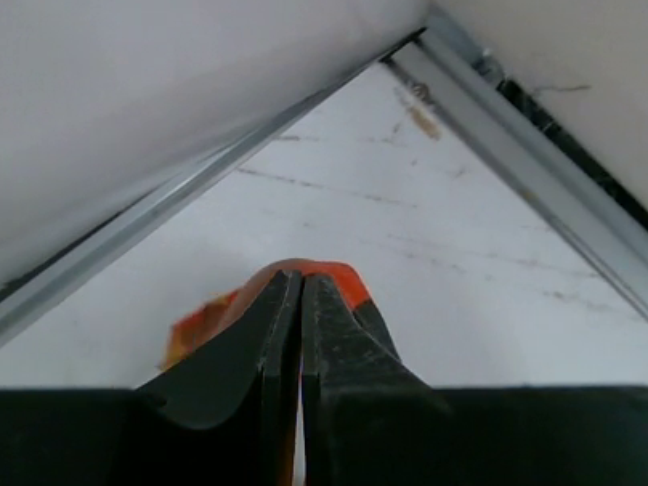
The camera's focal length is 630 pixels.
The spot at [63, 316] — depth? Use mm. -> 380
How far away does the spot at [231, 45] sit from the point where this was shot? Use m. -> 0.354
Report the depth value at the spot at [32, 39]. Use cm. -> 26.1
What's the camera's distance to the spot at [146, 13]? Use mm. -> 291
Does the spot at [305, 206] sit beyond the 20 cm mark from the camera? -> Yes.
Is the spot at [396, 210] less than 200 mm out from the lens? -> No.
